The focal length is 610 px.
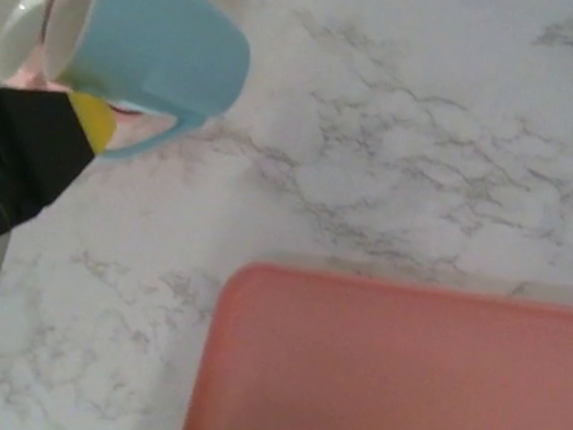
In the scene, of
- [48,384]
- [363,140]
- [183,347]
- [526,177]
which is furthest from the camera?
[48,384]

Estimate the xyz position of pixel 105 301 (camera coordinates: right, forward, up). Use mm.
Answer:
(-158, 517, -76)

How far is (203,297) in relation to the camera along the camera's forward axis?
0.442 metres

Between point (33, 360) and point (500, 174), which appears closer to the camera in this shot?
point (500, 174)

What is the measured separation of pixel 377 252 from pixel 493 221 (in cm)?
7.0

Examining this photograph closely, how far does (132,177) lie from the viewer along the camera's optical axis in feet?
1.799

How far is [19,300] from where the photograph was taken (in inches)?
24.16

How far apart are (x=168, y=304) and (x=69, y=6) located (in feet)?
0.734

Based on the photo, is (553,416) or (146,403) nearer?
(553,416)

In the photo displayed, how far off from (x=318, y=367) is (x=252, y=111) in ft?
0.696

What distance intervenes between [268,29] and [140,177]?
169 mm

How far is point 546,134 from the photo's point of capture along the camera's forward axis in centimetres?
32.0

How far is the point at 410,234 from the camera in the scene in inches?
13.79

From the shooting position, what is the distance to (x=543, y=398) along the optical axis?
275mm

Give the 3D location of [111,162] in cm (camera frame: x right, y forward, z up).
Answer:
(-16.8, 57.9, 5.0)

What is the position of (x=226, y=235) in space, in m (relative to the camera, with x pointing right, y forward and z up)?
(-0.045, 0.446, -0.016)

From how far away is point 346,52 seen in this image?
1.410 ft

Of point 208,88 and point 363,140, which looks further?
point 363,140

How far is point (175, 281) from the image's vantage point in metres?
0.467

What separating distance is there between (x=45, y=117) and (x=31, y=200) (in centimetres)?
4.2

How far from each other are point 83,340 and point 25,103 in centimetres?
28.6

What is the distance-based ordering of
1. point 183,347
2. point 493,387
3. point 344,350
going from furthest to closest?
point 183,347 → point 344,350 → point 493,387

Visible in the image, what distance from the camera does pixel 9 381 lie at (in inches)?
22.69
